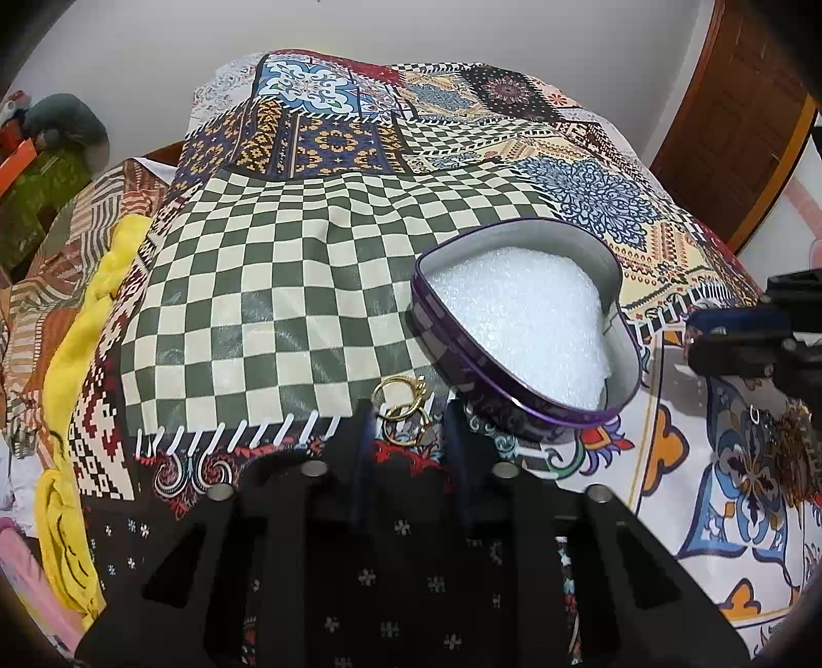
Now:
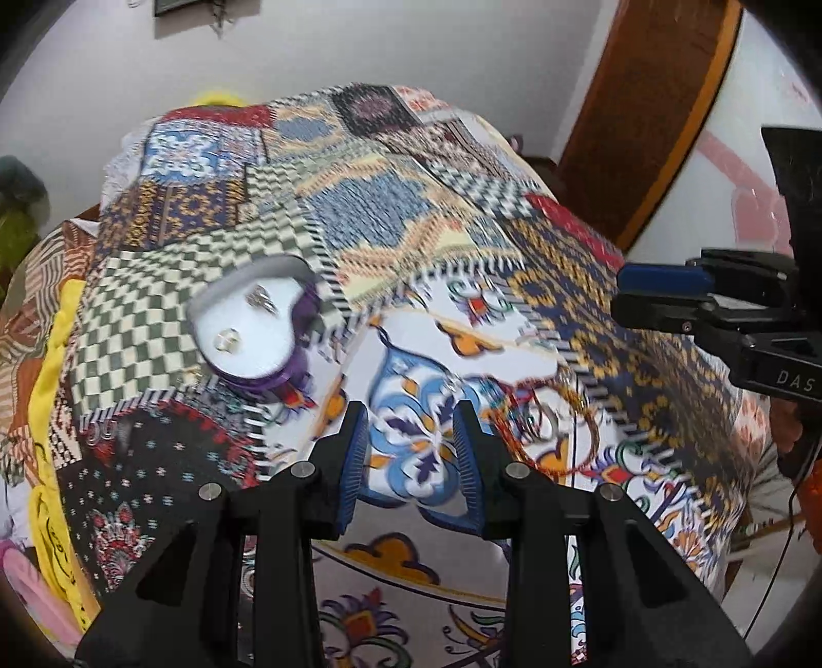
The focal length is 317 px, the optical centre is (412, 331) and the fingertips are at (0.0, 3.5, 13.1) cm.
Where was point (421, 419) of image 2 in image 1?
[745, 456]
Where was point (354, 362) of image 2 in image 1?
[665, 387]
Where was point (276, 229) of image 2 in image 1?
[492, 189]
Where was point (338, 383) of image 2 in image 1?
[654, 414]
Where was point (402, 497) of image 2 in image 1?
[745, 542]
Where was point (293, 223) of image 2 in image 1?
[516, 186]
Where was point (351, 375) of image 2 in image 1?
[670, 405]
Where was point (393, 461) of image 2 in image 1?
[737, 506]
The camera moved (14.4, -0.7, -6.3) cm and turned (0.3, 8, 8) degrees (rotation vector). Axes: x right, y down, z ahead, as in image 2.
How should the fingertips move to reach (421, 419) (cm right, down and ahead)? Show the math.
Same point in image 1: (745, 456)
Lens distortion: too large to triangulate
Depth by eye ≈ 15.6 cm
Right of the camera = (x - centre x) * depth / focal length = (421 - 412) * 15.6 / 317 = 0.4 cm
Down from the camera = (y - centre y) * depth / focal length = (419 - 331) * 15.6 / 317 = 4.3 cm
Offset = (right, down, depth) - fingertips = (0.4, 4.3, 15.6) - (0.0, 3.5, 13.1) = (0.4, 0.8, 2.5) cm
Between the fingers? no
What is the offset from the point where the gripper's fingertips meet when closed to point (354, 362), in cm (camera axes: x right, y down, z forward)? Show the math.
Same point in image 1: (665, 387)
Lens distortion: too large to triangulate
Depth by eye ≈ 18.8 cm
Right of the camera = (x - centre x) * depth / focal length = (354 - 412) * 18.8 / 317 = -3.4 cm
Down from the camera = (y - centre y) * depth / focal length = (362 - 331) * 18.8 / 317 = 1.8 cm
Offset = (right, down, depth) - fingertips = (-3.4, 1.8, 18.8) - (0.0, 3.5, 13.1) = (-3.4, -1.7, 5.7) cm
Between the fingers? no
